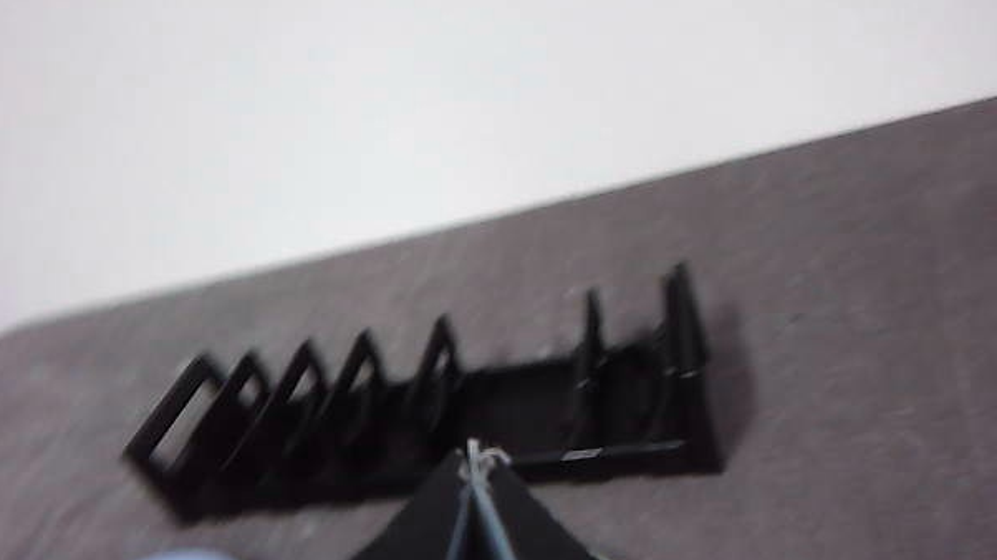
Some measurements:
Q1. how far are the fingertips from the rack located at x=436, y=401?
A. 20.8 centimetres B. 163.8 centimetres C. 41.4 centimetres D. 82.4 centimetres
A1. C

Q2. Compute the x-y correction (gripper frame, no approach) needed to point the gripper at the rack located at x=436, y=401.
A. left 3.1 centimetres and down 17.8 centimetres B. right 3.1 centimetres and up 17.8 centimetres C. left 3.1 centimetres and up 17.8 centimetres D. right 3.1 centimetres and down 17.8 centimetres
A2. A

